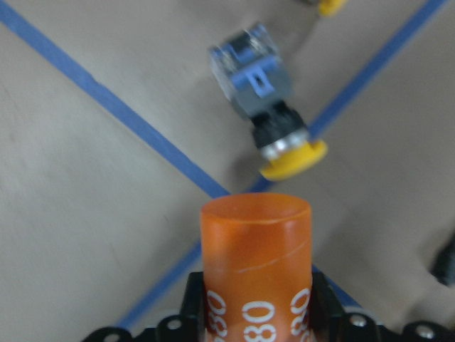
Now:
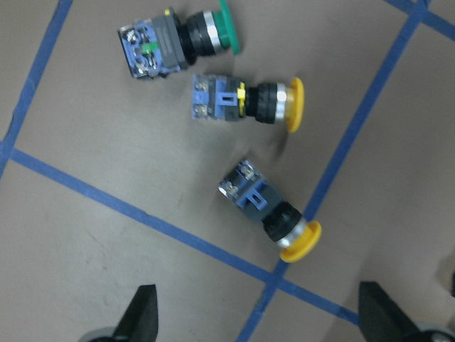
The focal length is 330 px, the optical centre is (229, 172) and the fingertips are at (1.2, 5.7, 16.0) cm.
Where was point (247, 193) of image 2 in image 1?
[250, 71]
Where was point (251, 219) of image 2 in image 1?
[241, 111]
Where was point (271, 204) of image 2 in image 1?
[276, 95]
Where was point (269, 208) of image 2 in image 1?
[270, 101]
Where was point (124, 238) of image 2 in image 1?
[52, 103]
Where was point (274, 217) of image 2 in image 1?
[271, 115]
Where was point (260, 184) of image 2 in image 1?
[271, 64]
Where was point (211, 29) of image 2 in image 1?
out of view
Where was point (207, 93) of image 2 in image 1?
out of view
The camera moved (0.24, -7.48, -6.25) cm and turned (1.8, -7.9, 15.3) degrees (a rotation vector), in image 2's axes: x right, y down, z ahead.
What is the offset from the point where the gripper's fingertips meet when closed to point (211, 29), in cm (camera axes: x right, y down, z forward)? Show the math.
Same point in image 1: out of view, so can't triangulate
Estimated depth ≈ 22.0 cm
Right of the camera = (x - centre x) × depth / focal length = (211 - 229) × 22.0 / 330 = -1.2 cm
Down from the camera = (y - centre y) × depth / focal length = (29 - 172) × 22.0 / 330 = -9.5 cm
From the fingertips = (right, down, depth) - fingertips = (-1.2, -9.5, 22.0) - (1.2, 5.7, 16.0) = (-2.4, -15.2, 6.0) cm
Between the fingers? no
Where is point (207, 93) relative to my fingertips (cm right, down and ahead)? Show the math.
Same point in image 1: out of view, so can't triangulate
Estimated depth ≈ 22.7 cm
Right of the camera = (x - centre x) × depth / focal length = (207 - 229) × 22.7 / 330 = -1.5 cm
Down from the camera = (y - centre y) × depth / focal length = (93 - 172) × 22.7 / 330 = -5.4 cm
From the fingertips = (right, down, depth) - fingertips = (-1.5, -5.4, 22.7) - (1.2, 5.7, 16.0) = (-2.7, -11.1, 6.7) cm
Between the fingers? no
